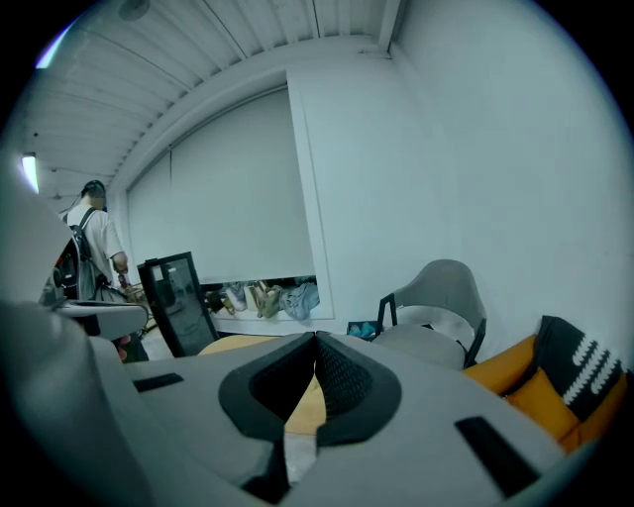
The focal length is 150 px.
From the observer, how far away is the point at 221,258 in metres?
1.476

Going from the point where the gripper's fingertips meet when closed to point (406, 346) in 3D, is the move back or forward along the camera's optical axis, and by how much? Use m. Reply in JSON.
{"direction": "forward", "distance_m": 0.490}

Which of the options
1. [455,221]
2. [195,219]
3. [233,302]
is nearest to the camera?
[455,221]

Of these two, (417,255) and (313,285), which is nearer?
(417,255)

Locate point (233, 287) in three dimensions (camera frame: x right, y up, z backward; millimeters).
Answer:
(-801, -310, -1317)

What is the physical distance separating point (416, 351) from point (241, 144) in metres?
2.092

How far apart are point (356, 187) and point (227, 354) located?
114.0cm

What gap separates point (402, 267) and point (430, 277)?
0.318 m

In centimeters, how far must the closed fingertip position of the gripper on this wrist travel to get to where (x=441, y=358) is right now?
76.4

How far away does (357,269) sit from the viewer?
1115 mm

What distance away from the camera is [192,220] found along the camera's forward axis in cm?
144.3

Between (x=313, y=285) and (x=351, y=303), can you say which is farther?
(x=313, y=285)

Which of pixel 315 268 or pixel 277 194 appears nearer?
pixel 315 268

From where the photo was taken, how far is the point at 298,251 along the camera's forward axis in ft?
4.421

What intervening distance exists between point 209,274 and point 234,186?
103.8cm

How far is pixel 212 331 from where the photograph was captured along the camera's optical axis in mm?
1027

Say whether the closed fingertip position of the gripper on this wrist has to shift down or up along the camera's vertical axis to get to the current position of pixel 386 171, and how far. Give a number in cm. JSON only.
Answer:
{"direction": "up", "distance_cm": 66.4}

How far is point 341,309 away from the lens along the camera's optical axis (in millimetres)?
1185

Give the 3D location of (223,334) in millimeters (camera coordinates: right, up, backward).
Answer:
(-1065, -899, -1436)

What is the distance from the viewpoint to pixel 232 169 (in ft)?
4.191

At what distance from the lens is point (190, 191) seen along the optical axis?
1381 mm

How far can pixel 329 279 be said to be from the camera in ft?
3.790

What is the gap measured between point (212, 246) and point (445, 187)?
7.412ft

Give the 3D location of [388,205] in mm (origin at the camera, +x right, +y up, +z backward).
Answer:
(521, 362, -1004)

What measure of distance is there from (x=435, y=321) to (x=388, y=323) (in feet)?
1.391

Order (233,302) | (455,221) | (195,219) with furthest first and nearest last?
(195,219)
(233,302)
(455,221)

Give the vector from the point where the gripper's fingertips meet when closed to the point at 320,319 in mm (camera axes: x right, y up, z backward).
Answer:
(36, -496, -1122)
